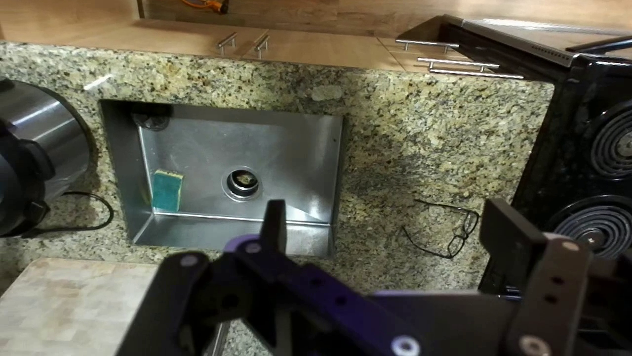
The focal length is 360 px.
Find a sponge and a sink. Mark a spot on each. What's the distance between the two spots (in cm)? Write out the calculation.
Sponge: at (166, 191), depth ~ 100.6 cm
Sink: at (208, 143), depth ~ 94.5 cm
Difference in the image plane ~ 18.5 cm
Depth difference = 100.6 - 94.5 = 6.1 cm
Straight-line distance = sqrt(difference in the image plane**2 + depth difference**2) = sqrt(18.5**2 + 6.1**2) = 19.5 cm
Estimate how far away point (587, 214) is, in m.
0.772
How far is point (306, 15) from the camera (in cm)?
144.2
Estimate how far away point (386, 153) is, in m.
0.779
